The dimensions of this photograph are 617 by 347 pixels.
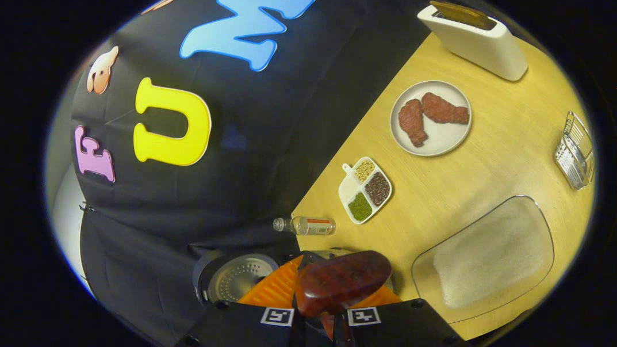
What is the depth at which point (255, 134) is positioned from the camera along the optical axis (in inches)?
22.45

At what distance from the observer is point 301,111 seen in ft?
1.80

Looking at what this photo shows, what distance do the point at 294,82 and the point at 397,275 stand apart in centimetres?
63.0

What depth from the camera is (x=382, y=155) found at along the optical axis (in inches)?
17.69

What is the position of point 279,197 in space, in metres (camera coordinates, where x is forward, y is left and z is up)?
(0.771, 0.125, -0.113)

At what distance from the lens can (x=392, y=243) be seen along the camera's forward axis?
356 millimetres

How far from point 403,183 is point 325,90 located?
381 millimetres

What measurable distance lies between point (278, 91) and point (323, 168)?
36.8cm

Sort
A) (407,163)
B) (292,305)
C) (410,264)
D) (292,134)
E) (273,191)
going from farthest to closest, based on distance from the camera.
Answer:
(273,191) → (292,134) → (407,163) → (410,264) → (292,305)

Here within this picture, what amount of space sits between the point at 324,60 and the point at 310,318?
0.59 m

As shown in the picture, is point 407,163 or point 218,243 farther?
point 218,243

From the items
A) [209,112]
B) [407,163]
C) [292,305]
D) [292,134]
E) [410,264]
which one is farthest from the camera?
[292,134]

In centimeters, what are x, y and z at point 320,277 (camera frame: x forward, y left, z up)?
(6.9, -0.4, -5.2)

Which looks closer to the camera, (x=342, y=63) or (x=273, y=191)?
(x=342, y=63)

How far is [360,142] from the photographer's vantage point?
0.54 metres

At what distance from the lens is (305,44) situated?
400mm

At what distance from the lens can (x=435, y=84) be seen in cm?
29.3

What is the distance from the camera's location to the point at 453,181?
266 mm

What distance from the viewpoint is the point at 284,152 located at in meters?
0.64

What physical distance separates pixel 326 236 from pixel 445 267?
410 millimetres

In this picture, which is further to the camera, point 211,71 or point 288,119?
point 288,119

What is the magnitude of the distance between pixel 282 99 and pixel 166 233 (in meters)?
0.93

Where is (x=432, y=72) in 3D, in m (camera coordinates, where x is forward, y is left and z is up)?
(0.323, -0.310, 0.303)
